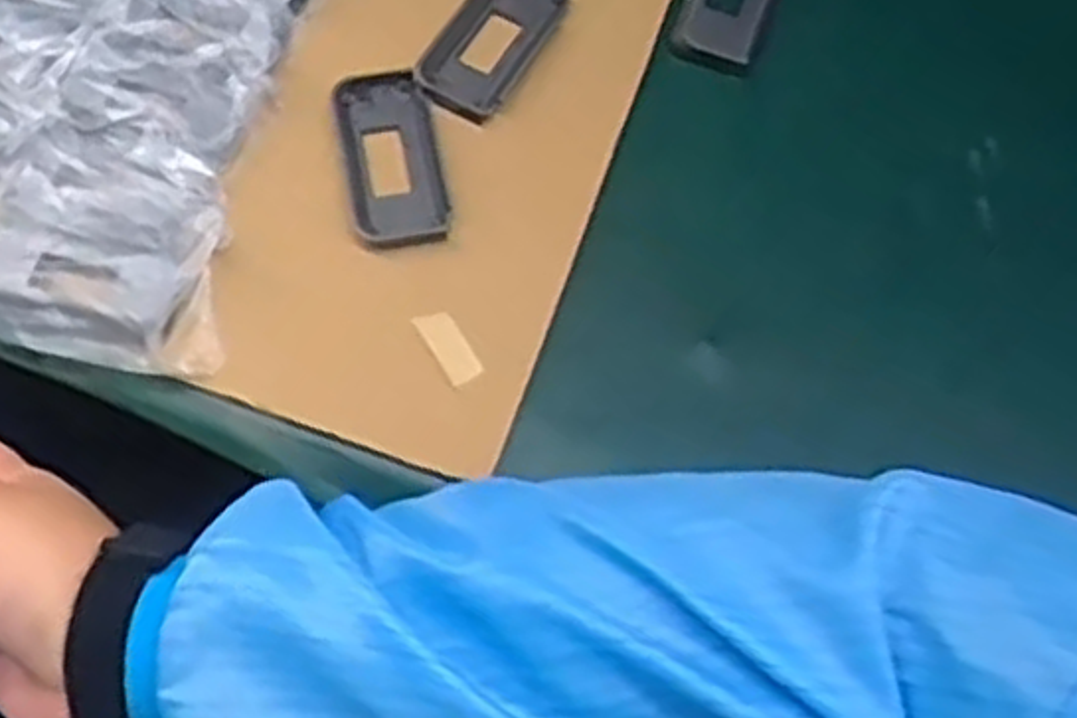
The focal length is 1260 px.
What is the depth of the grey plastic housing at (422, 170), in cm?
49.0
